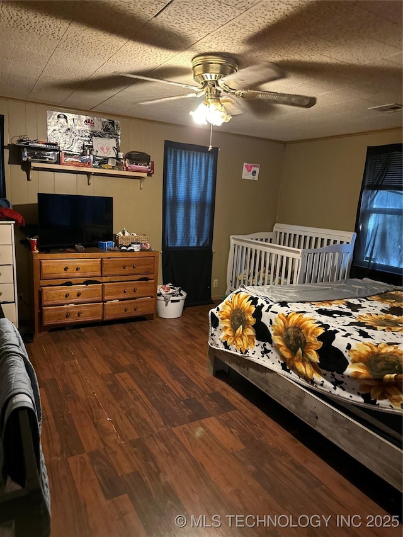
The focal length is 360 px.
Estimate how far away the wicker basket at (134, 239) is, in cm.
391.8
